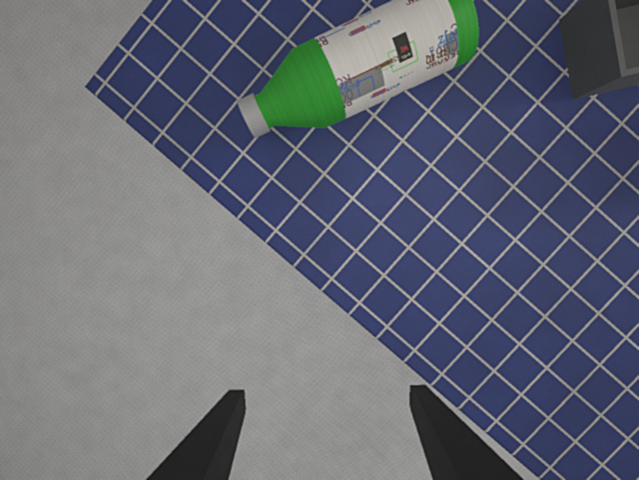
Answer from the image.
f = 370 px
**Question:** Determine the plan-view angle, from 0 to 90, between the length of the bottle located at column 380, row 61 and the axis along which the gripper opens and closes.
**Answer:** 23°

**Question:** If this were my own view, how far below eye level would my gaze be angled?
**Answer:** 86°

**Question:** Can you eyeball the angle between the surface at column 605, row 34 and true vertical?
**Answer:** 0°

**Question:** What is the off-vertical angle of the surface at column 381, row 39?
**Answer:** 90°

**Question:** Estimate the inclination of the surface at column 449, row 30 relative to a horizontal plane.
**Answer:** 26°

